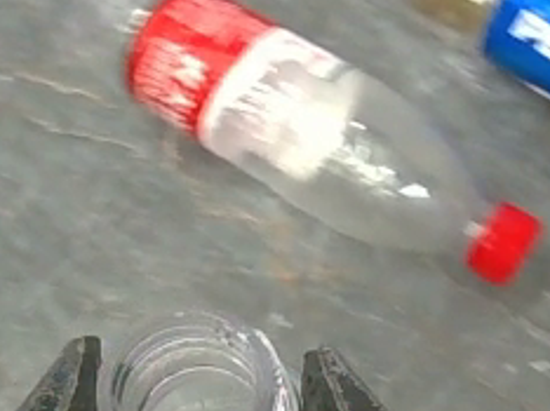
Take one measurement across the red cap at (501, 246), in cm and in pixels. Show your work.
Real size: about 3.0 cm
Edge pixels: (482, 276), (525, 212)
Size in the image = sqrt((525 - 482)^2 + (276 - 212)^2) = 77 px
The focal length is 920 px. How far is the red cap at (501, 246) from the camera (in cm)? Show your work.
Depth = focal length * real size / size in the image = 920 * 3.0 / 77 = 35.8 cm
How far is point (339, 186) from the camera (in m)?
0.381
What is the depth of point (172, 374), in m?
0.155
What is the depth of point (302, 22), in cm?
45.9
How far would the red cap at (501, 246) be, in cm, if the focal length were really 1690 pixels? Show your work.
Depth = focal length * real size / size in the image = 1690 * 3.0 / 77 = 65.8 cm
